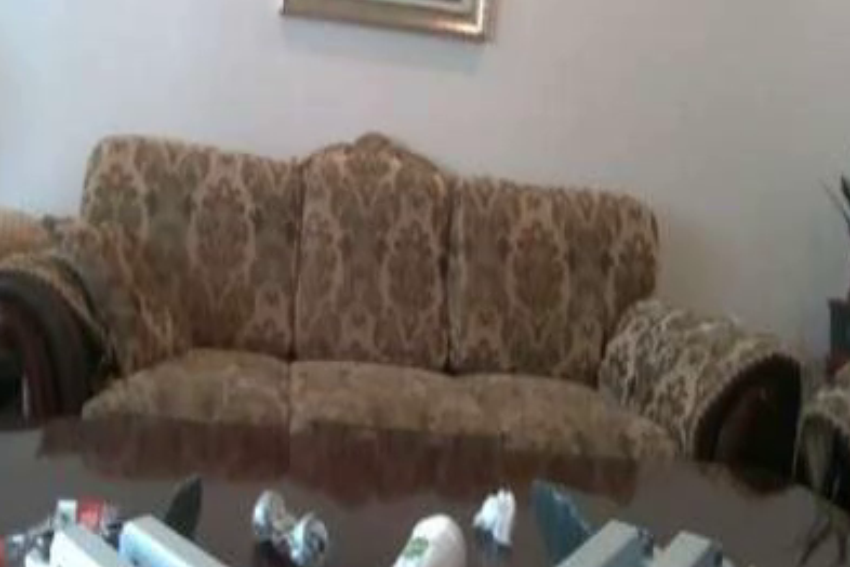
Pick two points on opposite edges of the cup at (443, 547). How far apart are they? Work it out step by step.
Actual span: about 8.2 cm
Edge pixels: (403, 547), (466, 547)
Span in the image = 466 - 403 = 63 px
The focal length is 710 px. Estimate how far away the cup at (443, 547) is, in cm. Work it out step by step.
Depth = focal length * actual span / span in the image = 710 * 8.2 / 63 = 92.4 cm
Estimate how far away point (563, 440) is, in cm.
193.5
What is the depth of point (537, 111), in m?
2.894
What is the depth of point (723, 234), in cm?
297.1
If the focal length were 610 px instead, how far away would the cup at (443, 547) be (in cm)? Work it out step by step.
Depth = focal length * actual span / span in the image = 610 * 8.2 / 63 = 79.4 cm
